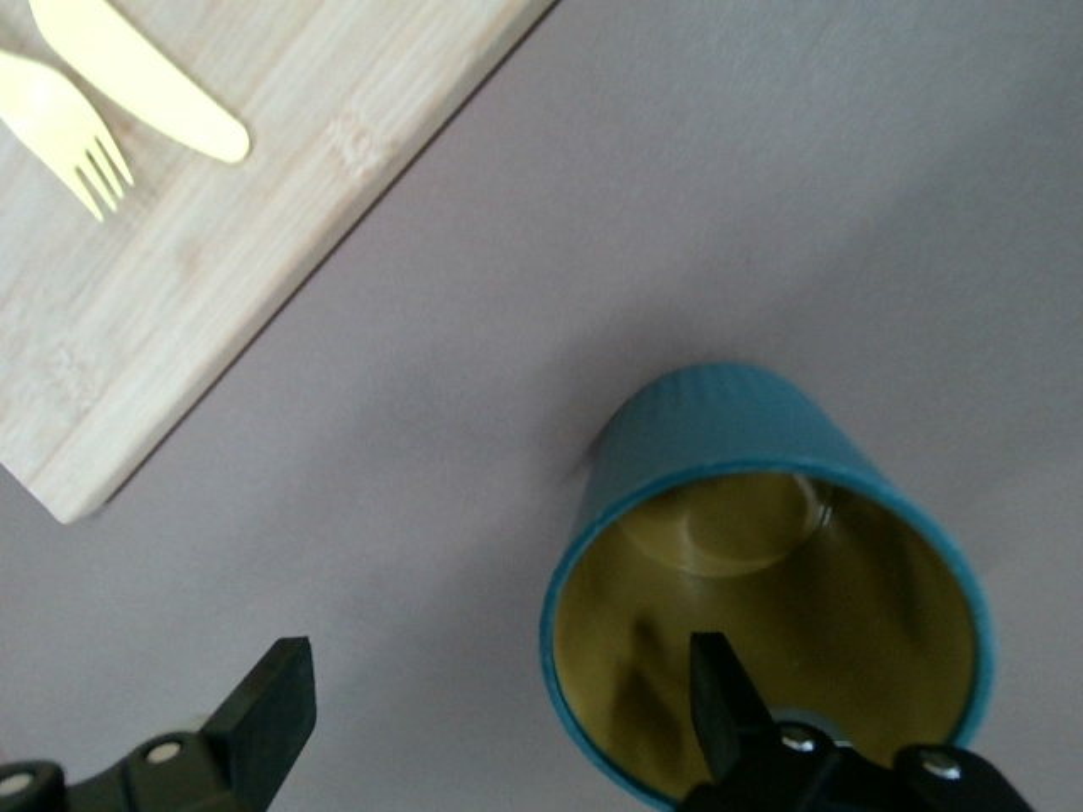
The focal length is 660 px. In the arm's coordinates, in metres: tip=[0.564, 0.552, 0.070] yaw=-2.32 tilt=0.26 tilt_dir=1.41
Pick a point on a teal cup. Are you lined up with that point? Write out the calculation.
Teal cup: pixel (762, 592)
Spot straight below the gripper: (553, 533)
Error right in the picture ≈ 0.068 m
Error up in the picture ≈ -0.007 m
Picture right, in the arm's axes = (cos(yaw), sin(yaw)) = (cos(-2.32), sin(-2.32)) = (-0.681, -0.732)
Picture up, in the arm's axes = (-sin(yaw), cos(yaw)) = (0.732, -0.681)
Move = error right × picture right + error up × picture up = 0.068 × (-0.681, -0.732) + (-0.007) × (0.732, -0.681) = (-0.051, -0.045) m
New position = tip + move = (0.564, 0.552) + (-0.051, -0.045) = (0.513, 0.507) m
Length of the move = √((-0.051)² + (-0.045)²) = 0.068 m
Lined up (within 0.02 m)? 0.068 ≥ 0.02, so no
